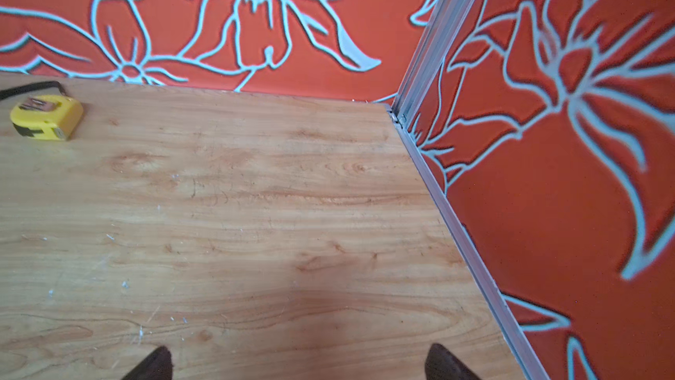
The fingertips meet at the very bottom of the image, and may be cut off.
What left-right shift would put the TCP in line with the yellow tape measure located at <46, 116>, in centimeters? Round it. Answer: Should be 28 cm left.
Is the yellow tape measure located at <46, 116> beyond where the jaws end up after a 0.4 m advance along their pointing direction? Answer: No.
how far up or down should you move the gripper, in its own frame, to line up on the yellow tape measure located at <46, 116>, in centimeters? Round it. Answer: You'd move 4 cm up.
